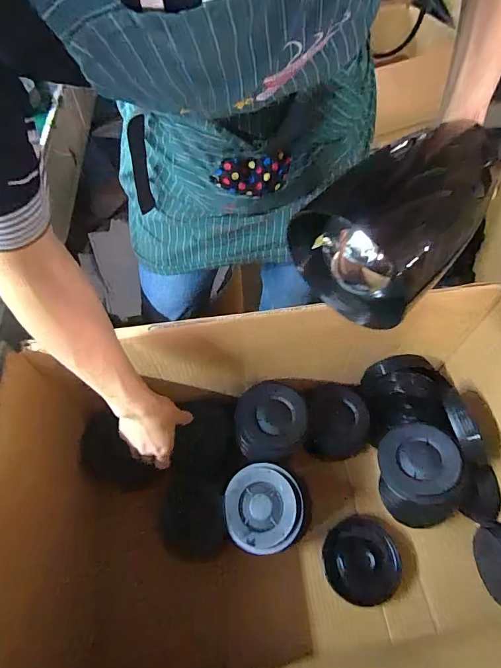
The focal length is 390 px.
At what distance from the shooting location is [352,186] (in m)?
0.35

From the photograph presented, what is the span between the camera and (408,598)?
645 mm

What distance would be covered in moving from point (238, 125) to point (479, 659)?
0.80 m

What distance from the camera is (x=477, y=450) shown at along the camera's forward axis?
582 millimetres

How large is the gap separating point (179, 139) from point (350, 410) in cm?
52.5

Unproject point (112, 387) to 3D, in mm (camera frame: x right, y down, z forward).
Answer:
(-154, 59, 434)

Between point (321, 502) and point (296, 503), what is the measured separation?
0.16 meters

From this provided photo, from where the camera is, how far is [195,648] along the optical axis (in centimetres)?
57.8

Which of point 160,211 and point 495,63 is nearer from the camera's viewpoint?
point 495,63

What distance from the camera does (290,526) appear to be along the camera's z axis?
0.56 metres

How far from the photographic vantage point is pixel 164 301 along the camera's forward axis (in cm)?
66.6

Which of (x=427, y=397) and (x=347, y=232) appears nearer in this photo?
(x=347, y=232)

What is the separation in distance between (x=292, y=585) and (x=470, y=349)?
0.49 m

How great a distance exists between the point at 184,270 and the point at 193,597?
0.52m

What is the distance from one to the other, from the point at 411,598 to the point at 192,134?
2.523 ft

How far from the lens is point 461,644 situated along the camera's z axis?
586 mm

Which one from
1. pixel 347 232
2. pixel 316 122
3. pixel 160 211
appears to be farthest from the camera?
pixel 160 211

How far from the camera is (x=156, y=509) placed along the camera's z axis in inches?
26.63

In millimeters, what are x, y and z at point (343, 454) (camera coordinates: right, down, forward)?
(173, 223, 724)

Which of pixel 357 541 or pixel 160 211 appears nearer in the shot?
pixel 160 211

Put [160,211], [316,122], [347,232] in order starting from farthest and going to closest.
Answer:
[160,211] → [316,122] → [347,232]

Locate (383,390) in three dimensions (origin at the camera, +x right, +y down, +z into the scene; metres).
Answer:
(0.241, 0.102, 0.703)

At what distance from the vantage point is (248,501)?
1.959 feet
